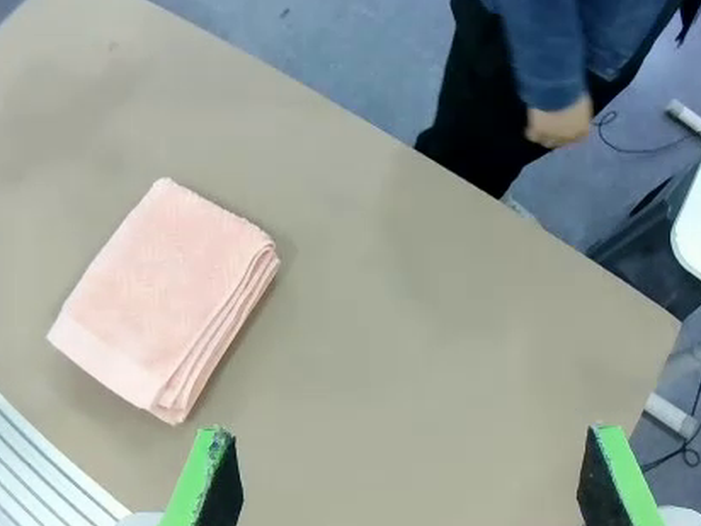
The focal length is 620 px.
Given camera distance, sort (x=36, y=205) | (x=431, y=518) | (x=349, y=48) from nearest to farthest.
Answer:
1. (x=431, y=518)
2. (x=36, y=205)
3. (x=349, y=48)

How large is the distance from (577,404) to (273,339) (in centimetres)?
38.8

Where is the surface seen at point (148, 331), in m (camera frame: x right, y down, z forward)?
(-0.233, 0.077, 0.682)

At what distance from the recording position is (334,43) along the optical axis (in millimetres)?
1975

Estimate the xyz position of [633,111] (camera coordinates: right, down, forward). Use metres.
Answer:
(0.992, -0.544, 1.968)

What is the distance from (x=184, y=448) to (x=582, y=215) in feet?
4.990

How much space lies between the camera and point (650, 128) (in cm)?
194.7

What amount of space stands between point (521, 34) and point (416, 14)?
147.9cm

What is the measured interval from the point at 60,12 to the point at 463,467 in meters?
0.962

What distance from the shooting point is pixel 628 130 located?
76.54 inches

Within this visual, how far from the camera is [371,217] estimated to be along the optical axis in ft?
2.628

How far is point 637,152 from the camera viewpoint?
1918mm

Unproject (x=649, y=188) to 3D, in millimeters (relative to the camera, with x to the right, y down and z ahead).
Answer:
(991, -257, 1875)

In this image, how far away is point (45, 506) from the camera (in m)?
0.799

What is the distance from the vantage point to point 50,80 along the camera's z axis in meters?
0.880

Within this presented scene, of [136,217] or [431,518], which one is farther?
[136,217]

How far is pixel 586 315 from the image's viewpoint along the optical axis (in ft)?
2.487

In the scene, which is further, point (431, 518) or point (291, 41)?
point (291, 41)

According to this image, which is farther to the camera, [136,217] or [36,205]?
[36,205]

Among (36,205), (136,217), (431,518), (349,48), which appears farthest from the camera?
(349,48)

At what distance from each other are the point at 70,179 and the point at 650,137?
1855 millimetres

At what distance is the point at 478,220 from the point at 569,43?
0.260 metres

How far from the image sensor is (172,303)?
0.696m
